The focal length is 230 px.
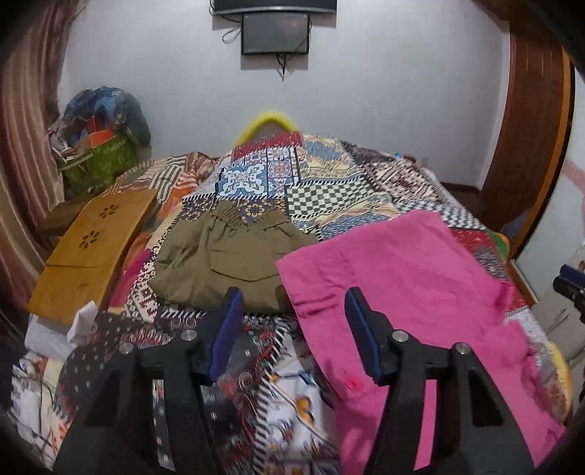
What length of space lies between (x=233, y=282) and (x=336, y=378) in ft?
0.625

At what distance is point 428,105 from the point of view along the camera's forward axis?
129.3 centimetres

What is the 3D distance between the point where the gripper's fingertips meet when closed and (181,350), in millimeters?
77

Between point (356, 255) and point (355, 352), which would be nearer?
point (355, 352)

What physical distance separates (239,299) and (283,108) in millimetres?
1474

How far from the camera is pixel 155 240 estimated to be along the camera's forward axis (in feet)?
1.398

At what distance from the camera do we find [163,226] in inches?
18.94

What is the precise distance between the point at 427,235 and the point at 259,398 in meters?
0.336

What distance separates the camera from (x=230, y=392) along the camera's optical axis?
182mm

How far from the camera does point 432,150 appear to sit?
155.6cm

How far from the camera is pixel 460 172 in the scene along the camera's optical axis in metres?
1.706

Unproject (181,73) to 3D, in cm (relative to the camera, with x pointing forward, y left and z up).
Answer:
(102.9, 72.0, 104.4)

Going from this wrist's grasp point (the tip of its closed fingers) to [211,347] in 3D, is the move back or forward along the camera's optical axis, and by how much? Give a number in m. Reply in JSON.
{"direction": "back", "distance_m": 0.060}

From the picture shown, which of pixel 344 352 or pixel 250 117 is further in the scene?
pixel 250 117

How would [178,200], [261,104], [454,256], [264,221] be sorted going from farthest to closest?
1. [261,104]
2. [178,200]
3. [264,221]
4. [454,256]

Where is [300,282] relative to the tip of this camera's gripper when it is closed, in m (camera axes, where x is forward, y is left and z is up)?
(0.105, -0.007, -0.016)

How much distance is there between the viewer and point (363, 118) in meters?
1.377

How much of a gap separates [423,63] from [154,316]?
1.965m

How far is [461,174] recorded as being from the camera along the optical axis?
5.654ft

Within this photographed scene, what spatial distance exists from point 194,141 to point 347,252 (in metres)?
1.494

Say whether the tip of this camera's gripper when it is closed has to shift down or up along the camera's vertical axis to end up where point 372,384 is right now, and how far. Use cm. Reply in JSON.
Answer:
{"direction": "down", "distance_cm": 10.0}

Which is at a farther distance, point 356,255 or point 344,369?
point 356,255

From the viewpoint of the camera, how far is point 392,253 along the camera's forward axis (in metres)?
0.285

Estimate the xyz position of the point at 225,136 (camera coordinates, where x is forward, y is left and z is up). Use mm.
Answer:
(1381, 467, 674)

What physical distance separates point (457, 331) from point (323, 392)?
0.587ft

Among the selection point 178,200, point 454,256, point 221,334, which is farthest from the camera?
point 178,200

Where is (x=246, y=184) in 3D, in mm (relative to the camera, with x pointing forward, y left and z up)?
(556, 121, 131)
